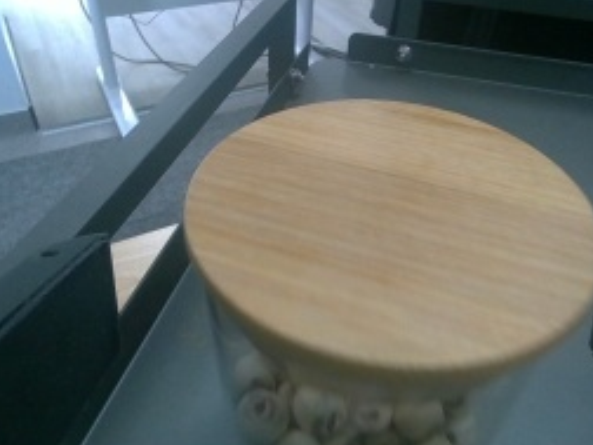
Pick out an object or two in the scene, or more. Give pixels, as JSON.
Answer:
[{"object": "glass jar", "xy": [377, 293]}]

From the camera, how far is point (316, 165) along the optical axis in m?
0.09

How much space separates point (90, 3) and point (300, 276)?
1736mm

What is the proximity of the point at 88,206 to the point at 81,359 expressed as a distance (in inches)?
2.42

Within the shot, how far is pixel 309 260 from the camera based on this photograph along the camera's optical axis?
7.3 centimetres

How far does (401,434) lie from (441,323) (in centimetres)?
2.6

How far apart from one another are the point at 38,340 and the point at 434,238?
0.06 metres

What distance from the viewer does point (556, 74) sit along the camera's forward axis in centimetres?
29.7

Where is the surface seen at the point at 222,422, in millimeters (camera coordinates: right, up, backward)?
(-21, -57, -146)

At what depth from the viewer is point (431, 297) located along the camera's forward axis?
68 millimetres

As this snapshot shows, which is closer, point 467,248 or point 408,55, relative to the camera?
point 467,248

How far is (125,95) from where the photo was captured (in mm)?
1720

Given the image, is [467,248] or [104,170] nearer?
[467,248]

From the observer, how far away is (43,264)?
0.08 meters

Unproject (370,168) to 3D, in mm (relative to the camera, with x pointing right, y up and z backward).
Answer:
(13, 10, -90)

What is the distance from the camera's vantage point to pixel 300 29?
1.94 m

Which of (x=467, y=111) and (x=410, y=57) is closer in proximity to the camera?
(x=467, y=111)

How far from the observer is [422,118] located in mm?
104
